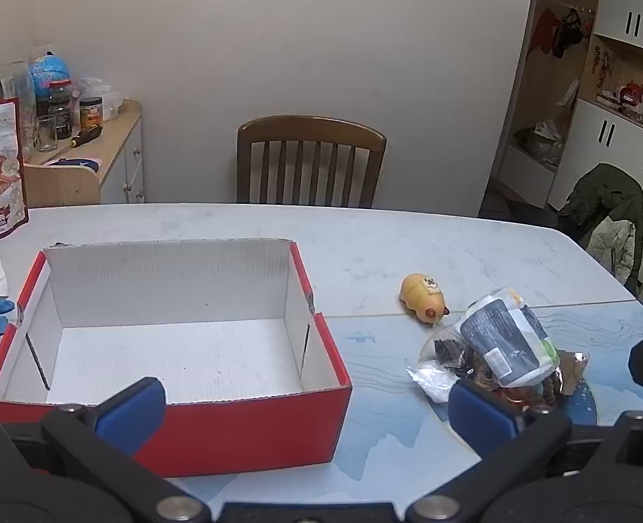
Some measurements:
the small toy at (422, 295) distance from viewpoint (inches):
21.1
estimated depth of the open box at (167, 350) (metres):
0.445
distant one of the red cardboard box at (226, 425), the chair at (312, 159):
chair
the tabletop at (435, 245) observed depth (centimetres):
73.5
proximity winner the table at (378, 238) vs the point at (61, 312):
point at (61, 312)
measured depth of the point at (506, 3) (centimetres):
123.2
